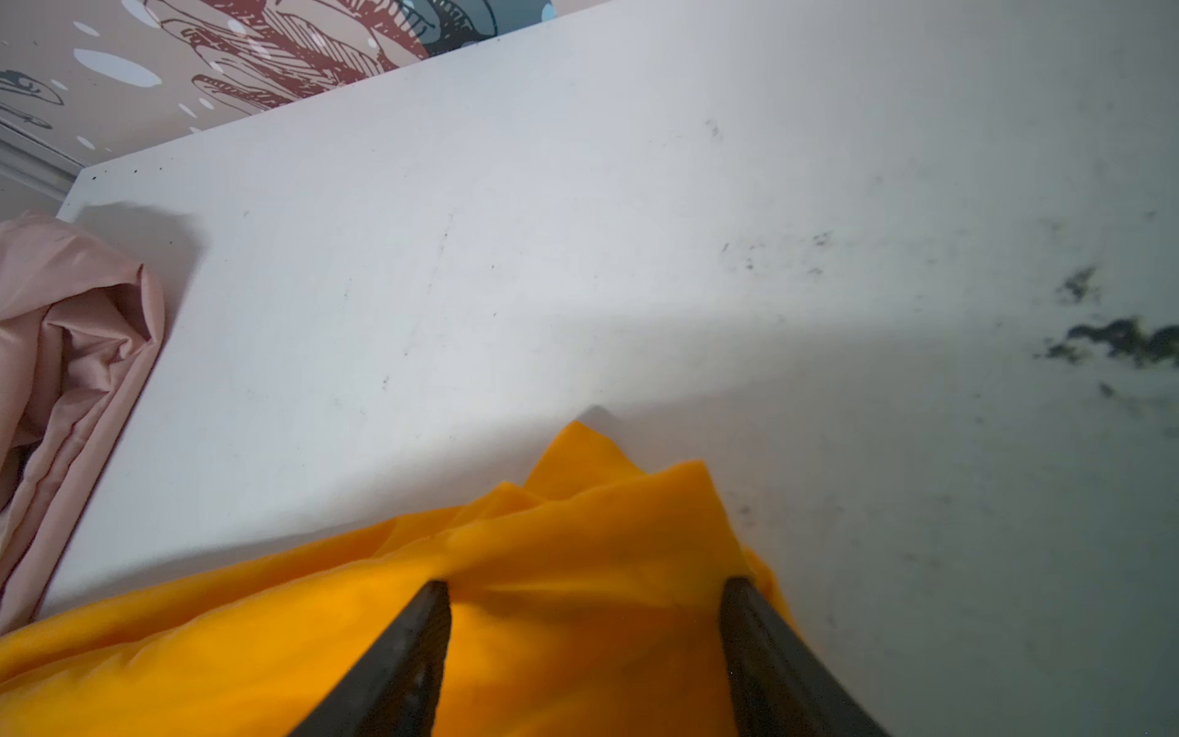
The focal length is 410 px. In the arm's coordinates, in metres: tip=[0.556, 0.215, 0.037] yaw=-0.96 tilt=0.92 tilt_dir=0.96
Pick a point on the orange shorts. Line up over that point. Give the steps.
Orange shorts: at (510, 607)
Going straight down, the gripper lands at: (613, 588)
Offset right in the image ≈ -0.020 m
Offset up in the image ≈ -0.002 m
Image right, in the arm's axes = (cos(yaw), sin(yaw)) = (cos(-0.96), sin(-0.96)) = (0.574, -0.819)
Image up, in the arm's axes = (-sin(yaw), cos(yaw)) = (0.819, 0.574)
Move = offset right × image right + offset up × image up = -0.020 × (0.574, -0.819) + (-0.002) × (0.819, 0.574) = (-0.013, 0.015) m
Target = tip + move = (0.556, 0.215) + (-0.013, 0.015) = (0.543, 0.230) m
Length of the move = √((-0.013)² + 0.015²) = 0.01985 m
Lined up before the move (within 0.02 m)? 0.01985 < 0.02, so yes
